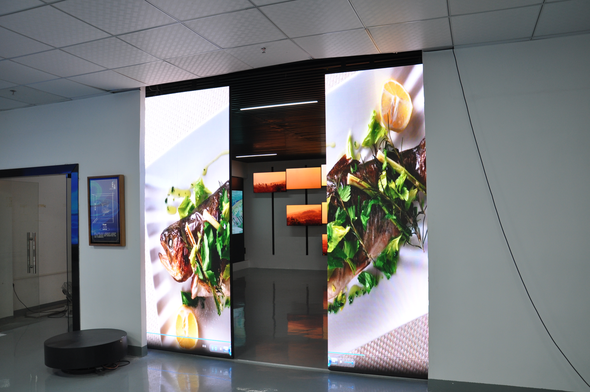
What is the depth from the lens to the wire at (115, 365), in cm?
447.6
